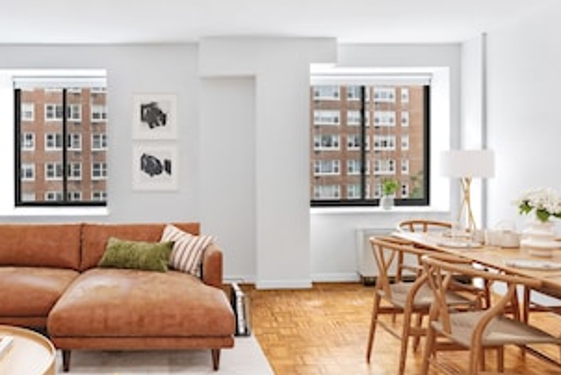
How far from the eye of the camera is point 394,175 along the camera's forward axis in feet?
24.1

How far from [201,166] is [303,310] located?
195 centimetres

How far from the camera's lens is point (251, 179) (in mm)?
6542

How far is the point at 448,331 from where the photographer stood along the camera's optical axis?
10.2 feet

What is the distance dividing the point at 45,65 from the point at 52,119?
73 cm

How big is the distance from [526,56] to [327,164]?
2.40 m

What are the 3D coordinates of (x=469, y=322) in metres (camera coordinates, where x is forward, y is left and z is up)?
(3.23, -0.93, -0.68)

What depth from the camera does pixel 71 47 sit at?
613cm

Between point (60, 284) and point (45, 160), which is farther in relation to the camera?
point (45, 160)

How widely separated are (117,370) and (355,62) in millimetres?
4502

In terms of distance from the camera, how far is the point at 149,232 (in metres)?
4.79

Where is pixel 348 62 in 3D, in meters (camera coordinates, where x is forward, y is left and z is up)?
(6.73, -0.72, 1.42)

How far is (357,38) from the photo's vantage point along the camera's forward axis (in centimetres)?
642

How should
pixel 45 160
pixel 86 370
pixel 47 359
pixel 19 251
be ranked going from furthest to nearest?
pixel 45 160 → pixel 19 251 → pixel 86 370 → pixel 47 359

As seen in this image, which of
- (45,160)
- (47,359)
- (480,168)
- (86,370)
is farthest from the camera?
(45,160)

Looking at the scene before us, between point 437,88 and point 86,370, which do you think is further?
point 437,88

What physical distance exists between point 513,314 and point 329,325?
1365mm

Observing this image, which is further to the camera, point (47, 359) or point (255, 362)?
point (255, 362)

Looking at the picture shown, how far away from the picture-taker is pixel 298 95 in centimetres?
629

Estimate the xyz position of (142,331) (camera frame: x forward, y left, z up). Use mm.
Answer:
(3525, 862, -889)

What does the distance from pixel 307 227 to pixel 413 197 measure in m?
1.66

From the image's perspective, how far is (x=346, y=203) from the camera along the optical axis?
7267 mm

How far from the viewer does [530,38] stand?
5.71m
